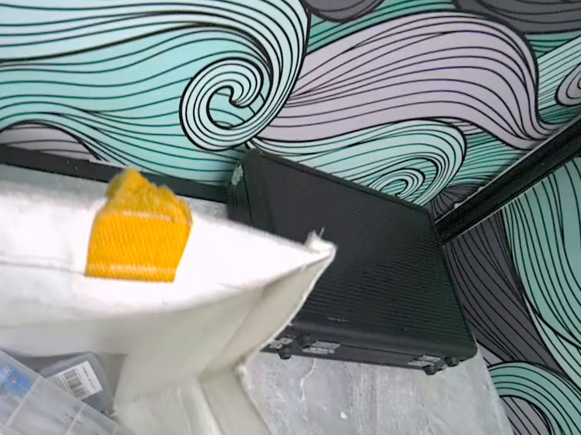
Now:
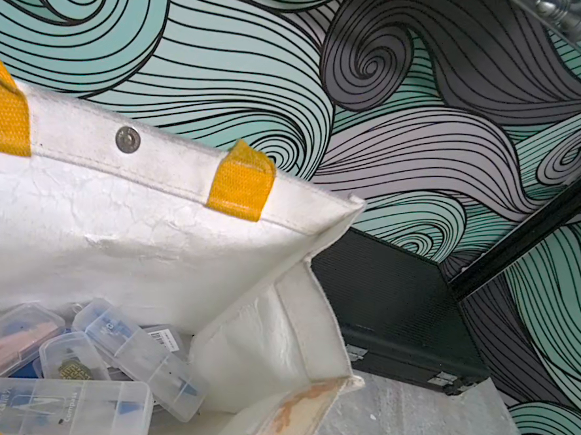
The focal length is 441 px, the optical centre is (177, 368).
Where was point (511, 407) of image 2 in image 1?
[493, 367]
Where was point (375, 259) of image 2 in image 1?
[351, 212]
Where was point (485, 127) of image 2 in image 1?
[503, 37]
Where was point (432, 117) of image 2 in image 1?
[438, 26]
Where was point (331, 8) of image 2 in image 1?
out of view
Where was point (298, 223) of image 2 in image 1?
[235, 278]
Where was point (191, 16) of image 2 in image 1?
out of view
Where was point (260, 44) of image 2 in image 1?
out of view
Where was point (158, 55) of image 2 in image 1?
out of view
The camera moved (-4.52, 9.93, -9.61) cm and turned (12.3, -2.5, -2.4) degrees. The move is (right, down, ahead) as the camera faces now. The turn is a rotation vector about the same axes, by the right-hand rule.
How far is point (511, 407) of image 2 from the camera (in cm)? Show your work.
In image 1: (493, 367)
Lens distortion: small
With the camera's turn undone = (493, 367) rotated by (-12.3, 2.5, 2.4) degrees = (530, 479)
Parallax in y = 479 - 407 = 72 px
Pixels from centre = 479 - 368 = 111 px
Depth = (focal length * move down - pixels from centre * move ahead) / parallax = (441 * 9.93 - 111 * (-9.61)) / 72 = (4379.13 - (-1066.71)) / 72 = 5445.84 / 72 = 75.6 cm
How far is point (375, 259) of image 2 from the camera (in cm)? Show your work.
In image 1: (351, 212)
Lens distortion: small, but non-square pixels can throw off triangulation
Estimated depth: about 61.8 cm
